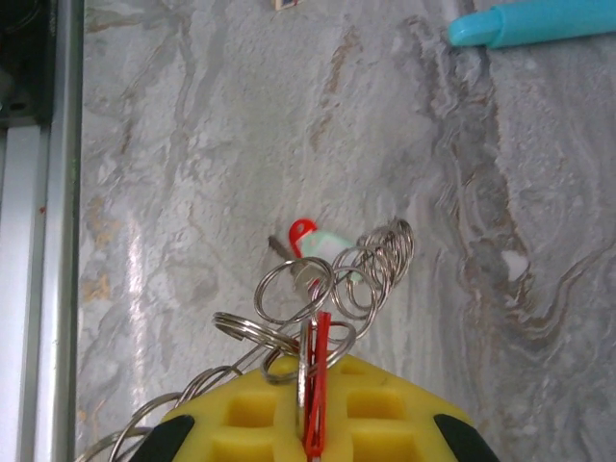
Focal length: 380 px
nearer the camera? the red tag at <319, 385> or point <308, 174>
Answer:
the red tag at <319, 385>
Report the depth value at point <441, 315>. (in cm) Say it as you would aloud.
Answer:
twenty-five centimetres
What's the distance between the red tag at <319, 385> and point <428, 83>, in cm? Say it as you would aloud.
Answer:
twenty-nine centimetres
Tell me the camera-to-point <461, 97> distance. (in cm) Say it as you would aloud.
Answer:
thirty centimetres
